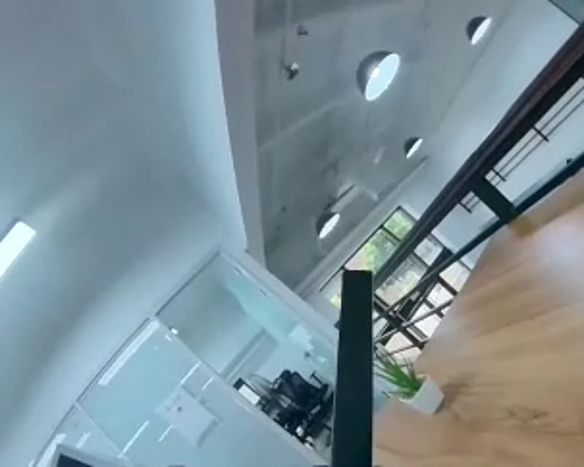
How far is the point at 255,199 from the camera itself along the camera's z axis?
248.9 centimetres

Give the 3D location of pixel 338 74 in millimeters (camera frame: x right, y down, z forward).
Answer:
(576, -2294, 4158)

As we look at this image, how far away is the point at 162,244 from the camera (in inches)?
112.17

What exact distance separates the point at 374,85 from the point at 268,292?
7.104 feet

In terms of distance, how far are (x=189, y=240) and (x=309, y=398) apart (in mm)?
2756

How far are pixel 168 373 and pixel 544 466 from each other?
9.090 ft

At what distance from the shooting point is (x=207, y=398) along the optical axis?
7.374ft

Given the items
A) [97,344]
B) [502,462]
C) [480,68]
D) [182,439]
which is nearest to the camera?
[502,462]

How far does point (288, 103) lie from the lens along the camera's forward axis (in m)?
3.886

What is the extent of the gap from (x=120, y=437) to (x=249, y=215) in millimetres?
2241

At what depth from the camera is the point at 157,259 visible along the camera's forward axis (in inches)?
109.22

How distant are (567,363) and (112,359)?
3.044 metres

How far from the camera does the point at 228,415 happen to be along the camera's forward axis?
2180 millimetres

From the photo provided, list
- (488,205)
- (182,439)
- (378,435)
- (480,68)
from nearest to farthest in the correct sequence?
(378,435) < (488,205) < (182,439) < (480,68)

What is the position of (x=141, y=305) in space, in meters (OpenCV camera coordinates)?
(-1.393, 0.586, 2.554)

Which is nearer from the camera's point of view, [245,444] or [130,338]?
[245,444]

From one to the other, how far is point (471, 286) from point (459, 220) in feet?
20.255

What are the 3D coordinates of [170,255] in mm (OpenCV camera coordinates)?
(-1158, 171, 2795)

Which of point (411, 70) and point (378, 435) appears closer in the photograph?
point (378, 435)

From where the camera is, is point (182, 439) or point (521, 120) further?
point (182, 439)

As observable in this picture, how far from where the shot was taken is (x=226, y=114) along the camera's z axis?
1.664m

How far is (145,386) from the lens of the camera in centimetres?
226.2

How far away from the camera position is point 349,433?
87 mm
